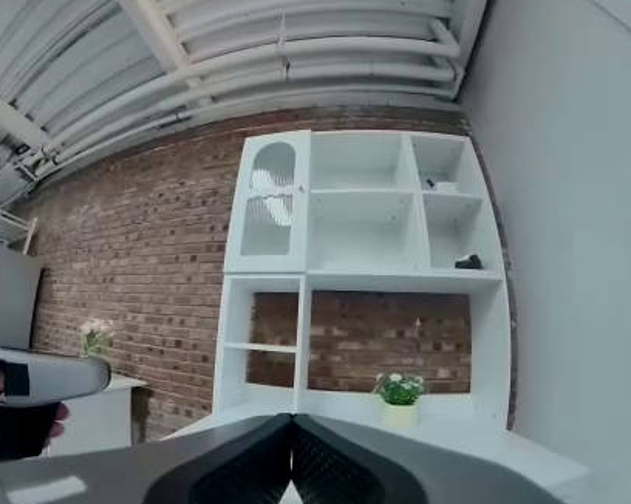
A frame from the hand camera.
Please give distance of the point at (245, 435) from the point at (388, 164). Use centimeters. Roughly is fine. 121 cm
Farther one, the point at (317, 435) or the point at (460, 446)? the point at (460, 446)
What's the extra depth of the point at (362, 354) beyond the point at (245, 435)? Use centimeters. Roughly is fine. 87 cm
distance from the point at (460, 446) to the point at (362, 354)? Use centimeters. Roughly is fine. 53 cm
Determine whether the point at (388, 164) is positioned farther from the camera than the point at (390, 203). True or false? true
